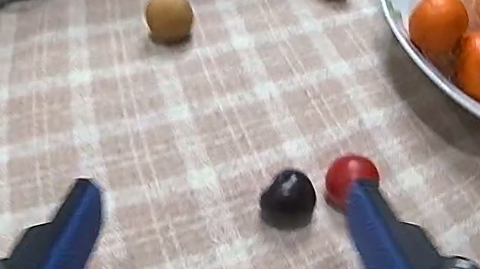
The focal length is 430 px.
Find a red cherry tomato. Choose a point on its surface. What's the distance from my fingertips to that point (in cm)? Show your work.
Where the fingertips would meet: at (223, 184), depth ≈ 13.1 cm
Red cherry tomato: at (350, 167), depth ≈ 17.6 cm
Forward = object depth - fingertip depth = 17.6 - 13.1 = 4.5 cm
Right of the fingertips ≈ 5.5 cm
Down from the fingertips ≈ 0.6 cm
Distance = sqrt(forward^2 + right^2 + down^2) = sqrt(4.5^2 + 5.5^2 + 0.6^2) = 7.1 cm
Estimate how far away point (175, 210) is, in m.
0.179
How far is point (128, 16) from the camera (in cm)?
26.3
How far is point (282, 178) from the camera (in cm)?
17.6
